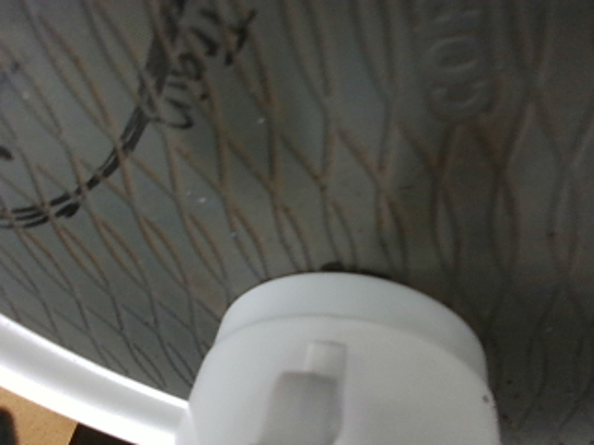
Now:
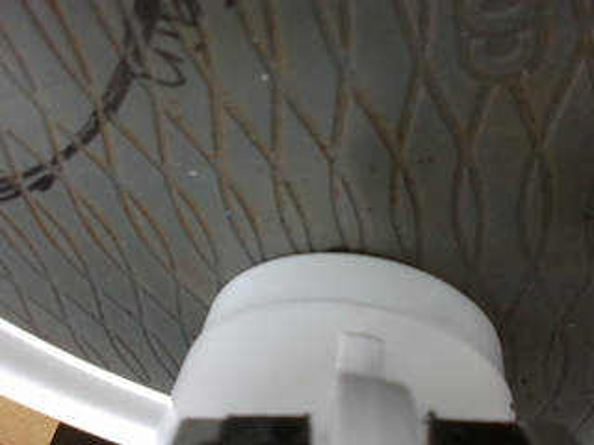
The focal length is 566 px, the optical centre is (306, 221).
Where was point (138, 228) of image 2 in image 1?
[153, 249]
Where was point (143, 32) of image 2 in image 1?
[156, 84]
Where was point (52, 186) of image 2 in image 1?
[77, 212]
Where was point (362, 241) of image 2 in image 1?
[355, 258]
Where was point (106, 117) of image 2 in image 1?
[124, 154]
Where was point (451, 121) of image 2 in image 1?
[425, 155]
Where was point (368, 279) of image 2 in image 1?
[360, 291]
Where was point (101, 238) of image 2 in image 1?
[120, 257]
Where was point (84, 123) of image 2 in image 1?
[105, 159]
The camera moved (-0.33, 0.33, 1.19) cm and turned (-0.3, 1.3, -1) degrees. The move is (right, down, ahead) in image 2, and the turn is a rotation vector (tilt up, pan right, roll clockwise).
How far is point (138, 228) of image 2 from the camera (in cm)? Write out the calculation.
In image 1: (153, 249)
Lens distortion: small
With the camera's turn undone = (153, 249) rotated by (0.3, -1.3, 1) degrees = (139, 243)
Disparity in y = 243 - 228 = 15 px
Pixels from centre = 243 - 221 = 22 px
Depth = (focal length · move down - pixels from centre · move ahead) / disparity = (566 · 0.33 - 22 · 1.19) / 15 = (186.78 - 26.18) / 15 = 160.6 / 15 = 10.7 cm
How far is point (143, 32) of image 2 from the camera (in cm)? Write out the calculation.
In image 1: (156, 84)
Lens distortion: small
With the camera's turn undone = (156, 84) rotated by (0.3, -1.3, 1) degrees = (144, 77)
Disparity in y = 77 - 32 = 45 px
Pixels from centre = 77 - 221 = -144 px
Depth = (focal length · move down - pixels from centre · move ahead) / disparity = (566 · 0.33 - (-144) · 1.19) / 45 = (186.78 - (-171.36)) / 45 = 358.14 / 45 = 8.0 cm
